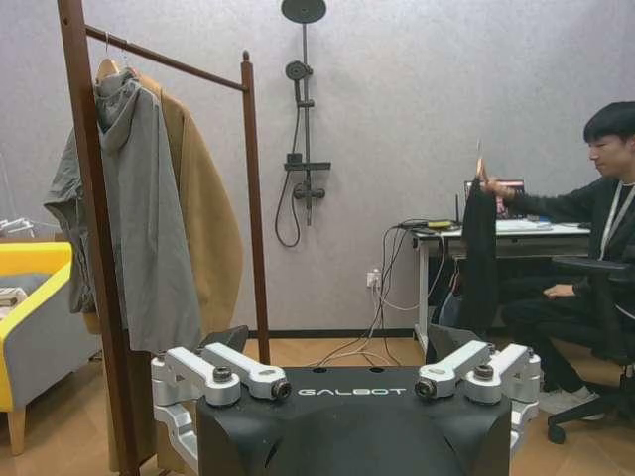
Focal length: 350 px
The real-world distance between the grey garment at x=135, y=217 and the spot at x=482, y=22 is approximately 6.6 feet.
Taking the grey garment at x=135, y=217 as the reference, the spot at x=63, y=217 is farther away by 0.5 feet.
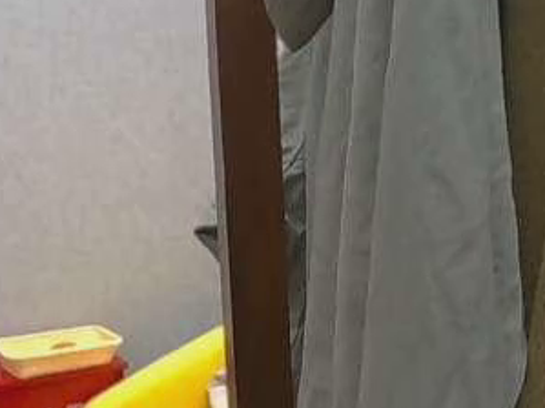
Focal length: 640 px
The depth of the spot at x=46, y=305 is 4.4 feet.
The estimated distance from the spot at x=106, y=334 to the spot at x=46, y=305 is 0.5 feet.
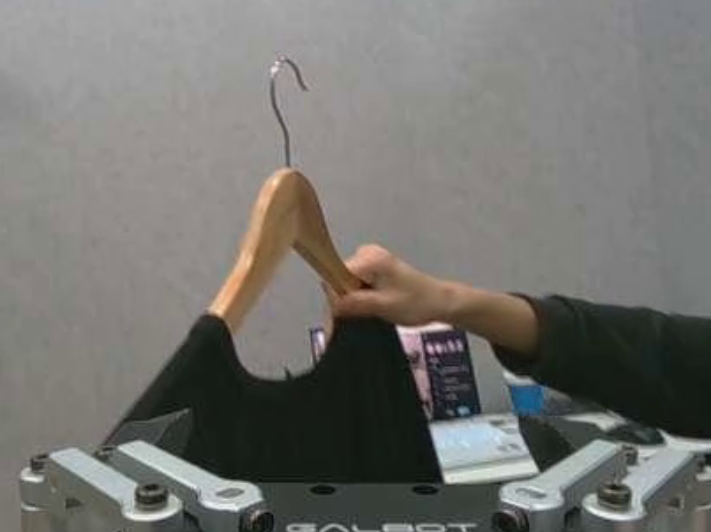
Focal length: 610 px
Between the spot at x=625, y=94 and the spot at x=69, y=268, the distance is 4.5 feet.
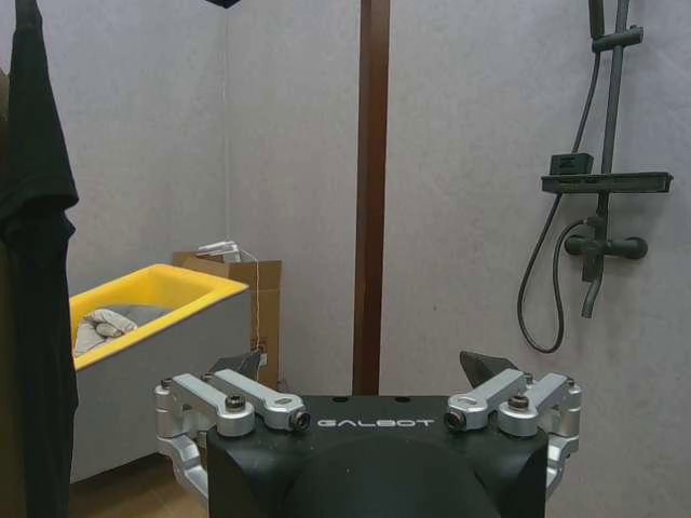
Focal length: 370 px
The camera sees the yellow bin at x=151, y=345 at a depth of 3.7 feet.
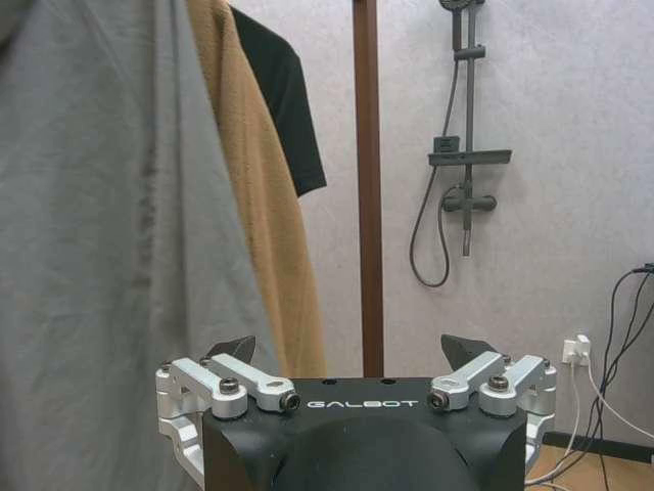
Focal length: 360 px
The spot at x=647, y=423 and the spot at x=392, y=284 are 3.1 feet apart.
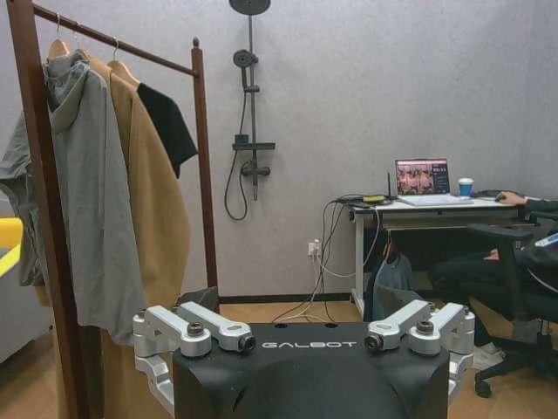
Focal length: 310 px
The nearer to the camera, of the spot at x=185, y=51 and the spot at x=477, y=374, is the spot at x=477, y=374.
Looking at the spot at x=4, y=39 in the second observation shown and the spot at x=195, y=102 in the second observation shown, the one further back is the spot at x=195, y=102 in the second observation shown.
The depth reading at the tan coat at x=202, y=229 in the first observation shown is 2.6 feet.
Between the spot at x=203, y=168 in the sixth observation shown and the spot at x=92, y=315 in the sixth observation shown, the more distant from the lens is the spot at x=203, y=168 in the sixth observation shown.
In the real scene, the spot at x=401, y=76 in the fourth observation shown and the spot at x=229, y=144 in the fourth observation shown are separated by 3.5 feet, point to point.
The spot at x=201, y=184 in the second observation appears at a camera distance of 5.1 feet.
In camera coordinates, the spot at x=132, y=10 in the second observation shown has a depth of 4.8 feet.
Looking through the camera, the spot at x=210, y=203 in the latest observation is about 4.6 feet away.
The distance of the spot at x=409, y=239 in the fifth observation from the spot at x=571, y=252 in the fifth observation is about 1.7 feet.
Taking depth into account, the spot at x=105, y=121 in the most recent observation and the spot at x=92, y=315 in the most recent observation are 1.5 feet apart.
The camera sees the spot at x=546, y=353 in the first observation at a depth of 4.6 feet.
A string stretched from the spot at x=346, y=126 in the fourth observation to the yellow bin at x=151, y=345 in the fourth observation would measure 3.5 feet.
